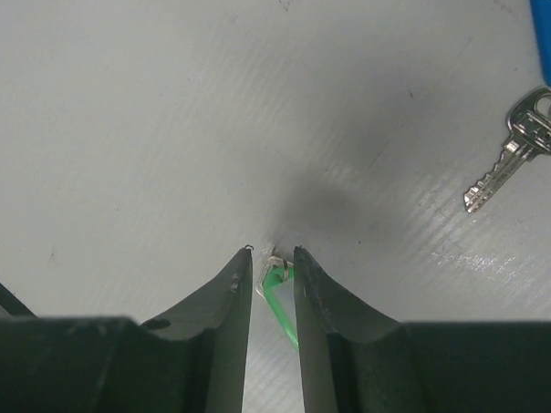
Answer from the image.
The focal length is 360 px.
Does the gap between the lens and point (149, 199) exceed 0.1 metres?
yes
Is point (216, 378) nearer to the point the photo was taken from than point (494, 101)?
yes
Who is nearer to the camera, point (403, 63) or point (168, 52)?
point (403, 63)
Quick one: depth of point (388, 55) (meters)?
0.148 metres
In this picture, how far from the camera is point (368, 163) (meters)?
0.155 metres
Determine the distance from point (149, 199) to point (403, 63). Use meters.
0.137 metres
